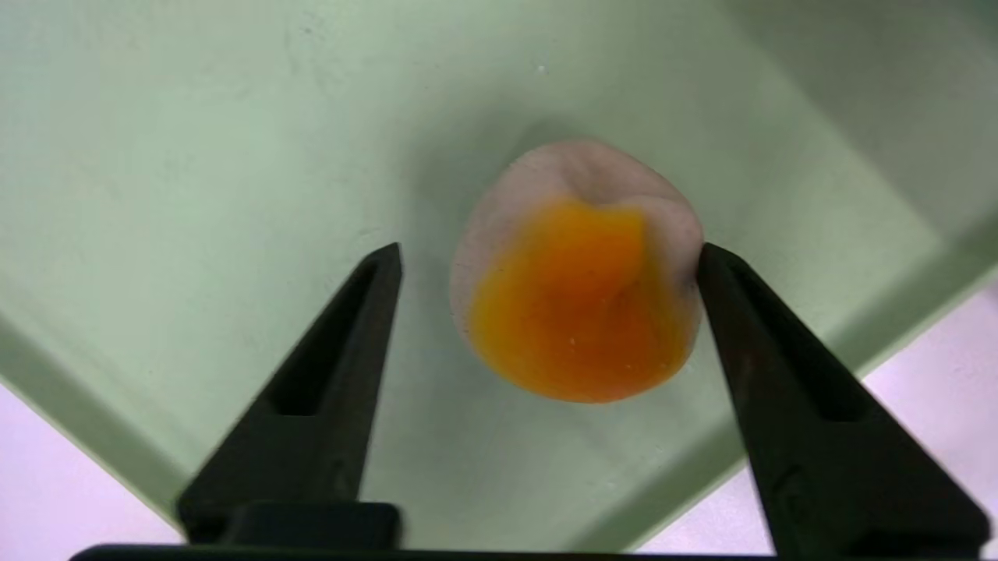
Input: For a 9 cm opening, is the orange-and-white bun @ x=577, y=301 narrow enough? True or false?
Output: true
